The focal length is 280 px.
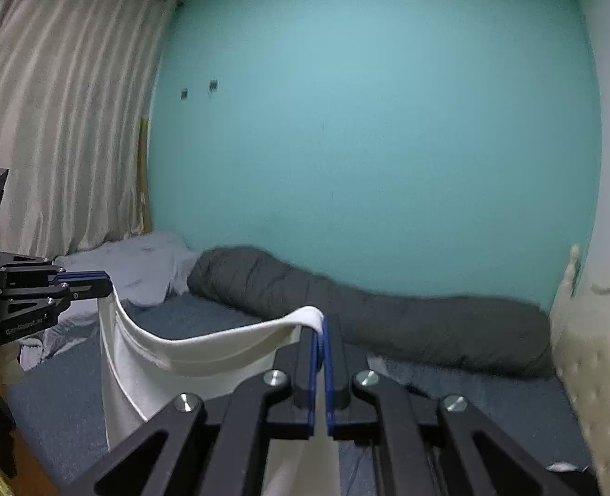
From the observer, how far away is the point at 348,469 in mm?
595

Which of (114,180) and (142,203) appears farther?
(142,203)

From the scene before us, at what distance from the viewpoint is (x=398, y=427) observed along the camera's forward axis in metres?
0.06

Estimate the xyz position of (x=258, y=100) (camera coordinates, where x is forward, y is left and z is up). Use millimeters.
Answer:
(1462, 276, 849)

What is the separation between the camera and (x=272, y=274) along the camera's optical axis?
140.9 centimetres

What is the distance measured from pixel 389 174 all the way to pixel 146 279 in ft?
4.51

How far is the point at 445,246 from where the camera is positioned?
4.169ft

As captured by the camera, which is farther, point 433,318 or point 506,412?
point 433,318

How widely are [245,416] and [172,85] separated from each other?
7.371 ft

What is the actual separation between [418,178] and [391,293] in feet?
1.99

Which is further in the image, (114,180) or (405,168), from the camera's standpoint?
(114,180)

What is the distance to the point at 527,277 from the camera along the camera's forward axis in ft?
3.65

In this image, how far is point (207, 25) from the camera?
1467 mm

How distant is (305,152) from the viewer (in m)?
1.44

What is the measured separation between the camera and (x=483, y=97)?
1.03 meters

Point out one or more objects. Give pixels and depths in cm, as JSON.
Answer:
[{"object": "teal wall", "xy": [366, 118], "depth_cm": 128.3}]

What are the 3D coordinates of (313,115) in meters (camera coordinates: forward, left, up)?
(1.374, -0.038, 0.699)

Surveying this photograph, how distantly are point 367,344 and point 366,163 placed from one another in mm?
859
